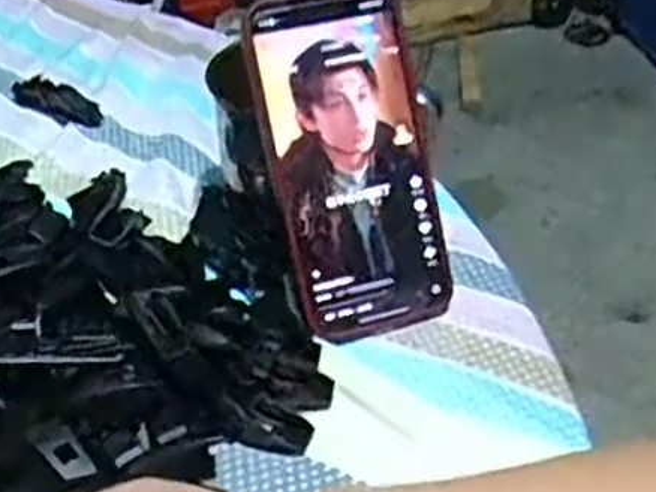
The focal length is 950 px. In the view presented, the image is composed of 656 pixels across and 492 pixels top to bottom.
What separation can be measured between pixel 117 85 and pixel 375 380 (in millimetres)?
332

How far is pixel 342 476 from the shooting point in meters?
0.394

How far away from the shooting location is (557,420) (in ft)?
1.359

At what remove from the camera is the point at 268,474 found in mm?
399

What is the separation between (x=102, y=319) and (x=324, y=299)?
104 millimetres

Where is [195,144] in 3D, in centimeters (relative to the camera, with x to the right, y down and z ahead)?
(-8.1, -6.2, 58.8)

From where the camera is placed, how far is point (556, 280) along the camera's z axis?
1766 mm

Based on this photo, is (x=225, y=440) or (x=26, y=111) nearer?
(x=225, y=440)

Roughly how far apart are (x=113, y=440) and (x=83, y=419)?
0.051 feet

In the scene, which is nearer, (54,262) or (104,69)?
(54,262)

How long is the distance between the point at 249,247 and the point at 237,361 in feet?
0.308

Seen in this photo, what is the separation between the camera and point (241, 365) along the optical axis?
0.423 meters

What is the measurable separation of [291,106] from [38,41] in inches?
14.56

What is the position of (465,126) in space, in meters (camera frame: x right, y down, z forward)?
(0.328, -0.286, 2.297)

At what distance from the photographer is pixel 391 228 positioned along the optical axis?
1.521ft

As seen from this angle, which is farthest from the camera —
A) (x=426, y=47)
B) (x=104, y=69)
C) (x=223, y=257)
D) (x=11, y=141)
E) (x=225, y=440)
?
(x=426, y=47)

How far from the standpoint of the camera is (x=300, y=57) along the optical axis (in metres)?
0.447

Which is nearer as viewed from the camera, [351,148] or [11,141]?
[351,148]

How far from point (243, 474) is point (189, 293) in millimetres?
101

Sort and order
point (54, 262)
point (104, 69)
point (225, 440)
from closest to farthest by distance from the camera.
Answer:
1. point (225, 440)
2. point (54, 262)
3. point (104, 69)

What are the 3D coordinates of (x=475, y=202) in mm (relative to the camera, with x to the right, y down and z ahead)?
(360, -106, 2331)

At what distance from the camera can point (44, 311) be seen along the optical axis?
0.424 meters

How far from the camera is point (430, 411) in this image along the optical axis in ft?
1.382
